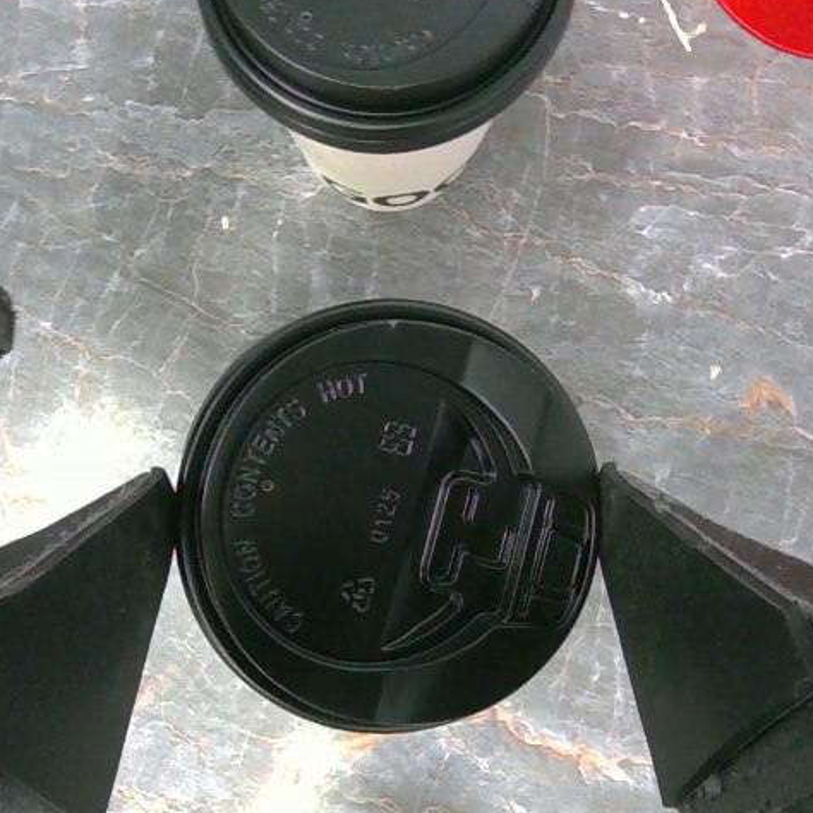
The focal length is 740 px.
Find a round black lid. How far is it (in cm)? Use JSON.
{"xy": [386, 560], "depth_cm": 14.0}
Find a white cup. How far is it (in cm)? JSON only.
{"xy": [386, 182], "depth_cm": 22.7}
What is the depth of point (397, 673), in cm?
13.9
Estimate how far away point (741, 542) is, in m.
0.10
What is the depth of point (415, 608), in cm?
14.0
